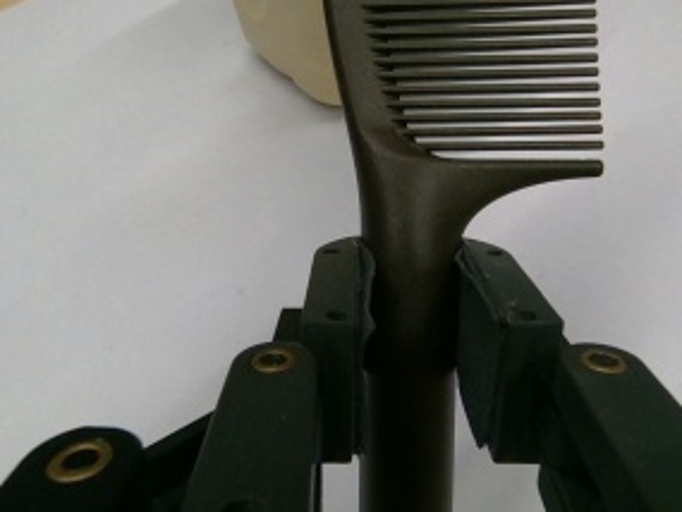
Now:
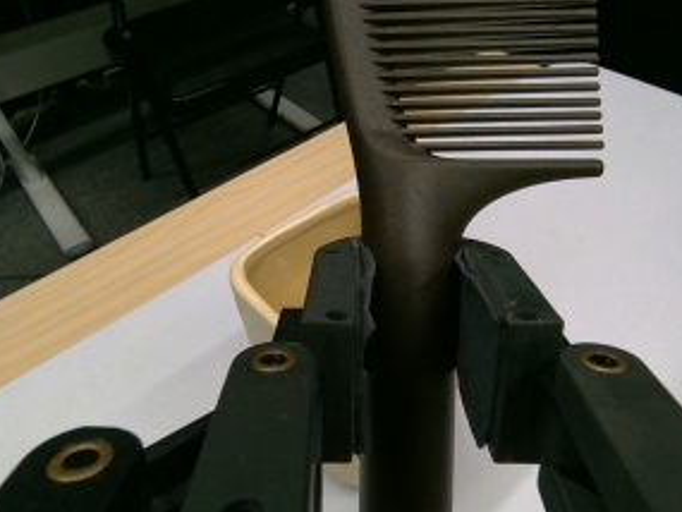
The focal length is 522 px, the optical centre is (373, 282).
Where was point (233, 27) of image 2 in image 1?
out of view
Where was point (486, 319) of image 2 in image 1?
on the gripper
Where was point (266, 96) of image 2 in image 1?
out of view
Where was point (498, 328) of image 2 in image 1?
on the gripper
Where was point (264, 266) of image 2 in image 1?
out of view
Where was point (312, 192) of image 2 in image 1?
out of view
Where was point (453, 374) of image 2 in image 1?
on the gripper
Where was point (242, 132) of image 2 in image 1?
out of view
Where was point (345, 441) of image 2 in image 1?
on the gripper
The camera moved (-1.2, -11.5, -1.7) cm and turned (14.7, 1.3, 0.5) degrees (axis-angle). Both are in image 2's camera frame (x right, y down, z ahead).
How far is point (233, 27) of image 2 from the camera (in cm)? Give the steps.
In image 1: out of view, so can't triangulate
Depth ~ 116.8 cm
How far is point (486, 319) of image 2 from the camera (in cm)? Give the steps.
In image 1: it moves with the camera, so can't triangulate
Depth ~ 8.4 cm
